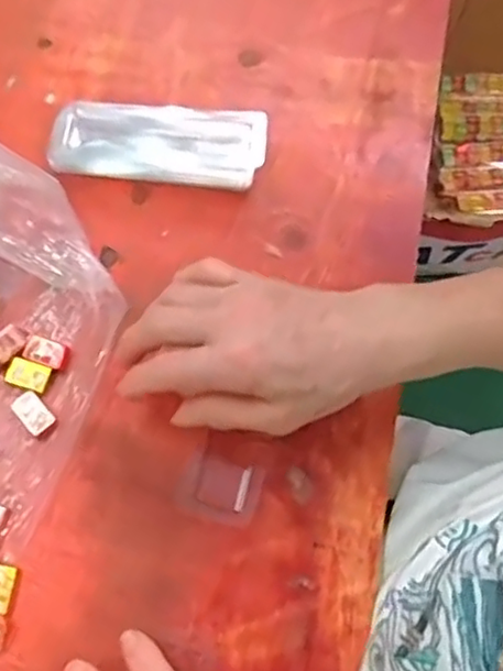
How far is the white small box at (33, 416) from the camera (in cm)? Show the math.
Opposite edges: (18, 396), (46, 430)
Physical span: about 2.7 cm
Span in pixels = sqrt((46 - 18)^2 + (430 - 396)^2) = 44 px
Focal length: about 680 px
Depth = focal length * physical span / span in pixels = 680 * 2.7 / 44 = 41.7 cm
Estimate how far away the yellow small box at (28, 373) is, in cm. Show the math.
Opposite edges: (7, 367), (48, 382)
Physical span: about 2.7 cm
Span in pixels = sqrt((48 - 7)^2 + (382 - 367)^2) = 44 px
Depth = focal length * physical span / span in pixels = 680 * 2.7 / 44 = 41.7 cm
